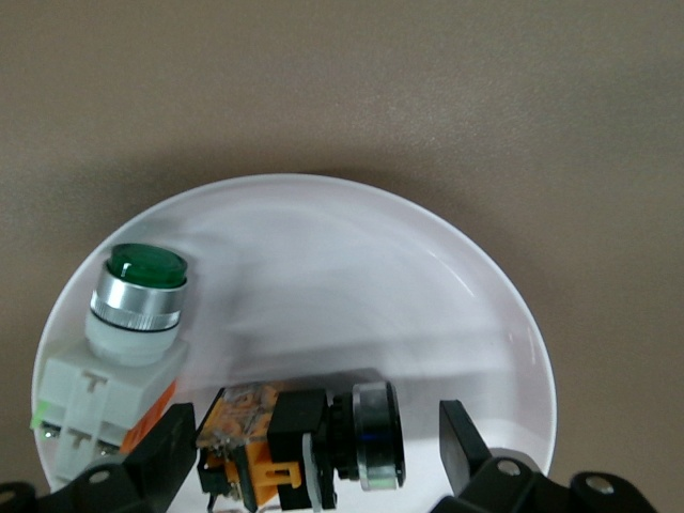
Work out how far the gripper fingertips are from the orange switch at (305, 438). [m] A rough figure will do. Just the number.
0.03
